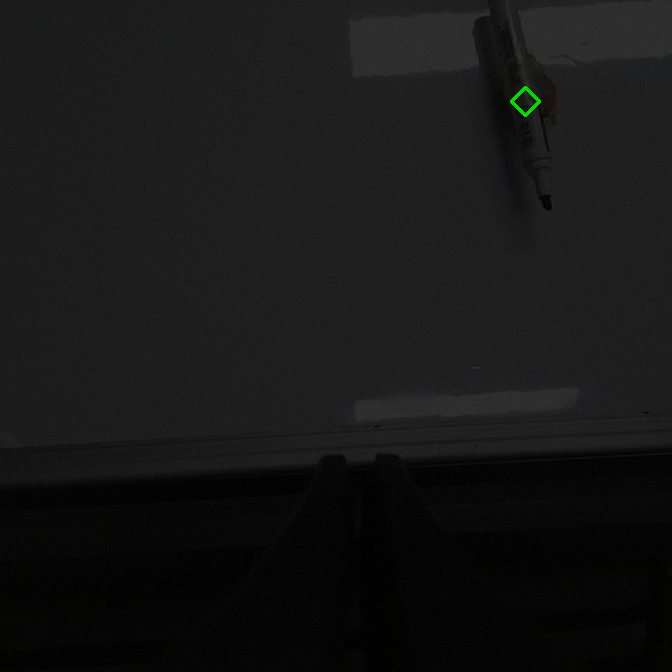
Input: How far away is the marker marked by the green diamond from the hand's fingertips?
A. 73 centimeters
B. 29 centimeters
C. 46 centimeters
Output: B
